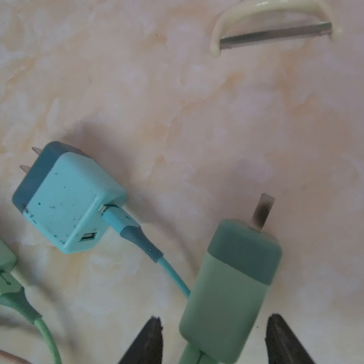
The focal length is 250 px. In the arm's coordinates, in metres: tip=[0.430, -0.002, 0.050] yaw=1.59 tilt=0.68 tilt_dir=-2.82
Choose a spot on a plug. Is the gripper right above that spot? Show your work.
Plug: pixel (229, 288)
Spot straight below the gripper: (210, 329)
Offset right in the image ≈ 0.008 m
Offset up in the image ≈ 0.015 m
Image right, in the arm's axes = (cos(yaw), sin(yaw)) = (cos(1.59), sin(1.59)) = (-0.019, 1.000)
Image up, in the arm's axes = (-sin(yaw), cos(yaw)) = (-1.000, -0.019)
Move = offset right × image right + offset up × image up = 0.008 × (-0.019, 1.000) + 0.015 × (-1.000, -0.019) = (-0.015, 0.008) m
New position = tip + move = (0.430, -0.002) + (-0.015, 0.008) = (0.415, 0.006) m
Length of the move = √((-0.015)² + 0.008²) = 0.017 m
Lined up (within 0.02 m)? 0.017 < 0.02, so yes
